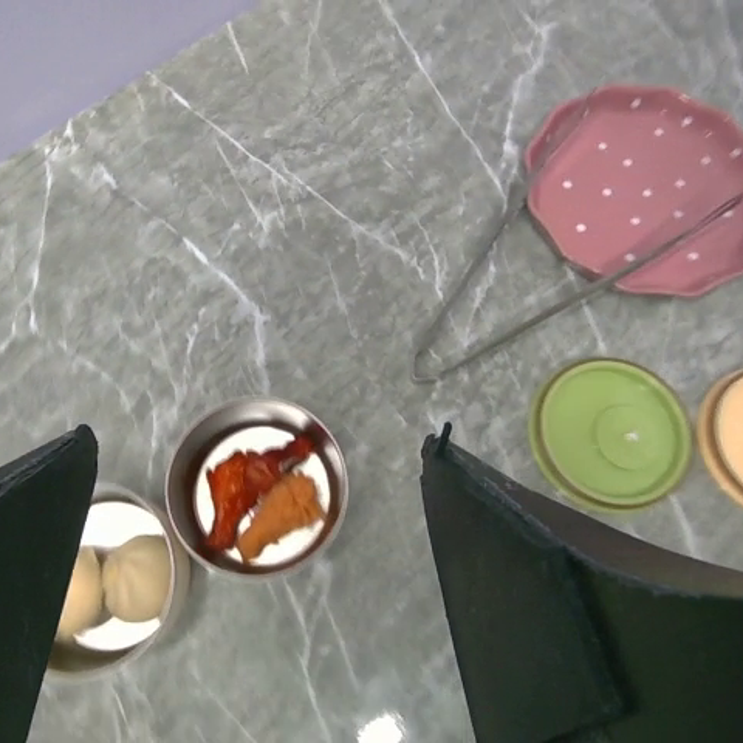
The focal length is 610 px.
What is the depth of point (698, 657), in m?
0.05
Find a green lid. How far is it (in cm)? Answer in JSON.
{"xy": [612, 440], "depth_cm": 43.2}
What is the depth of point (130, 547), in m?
0.39
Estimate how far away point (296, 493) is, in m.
0.40
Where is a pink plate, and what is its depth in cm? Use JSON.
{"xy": [652, 158], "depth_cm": 50.2}
